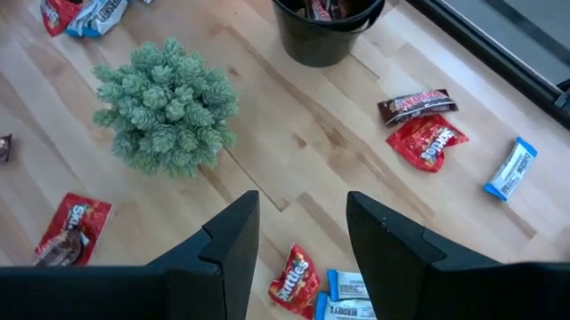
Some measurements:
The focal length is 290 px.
The dark brown candy at (404, 108) sits on which side of the fingers, left or right? Tell me briefly.

Should be right.

Distance, please: fingertips to the black bucket at (317, 41). In inches, please. Answer in a sentence.

It's 11.2 in.

does the gripper need to shift left to line up with the red wrapper at (426, 133)

No.

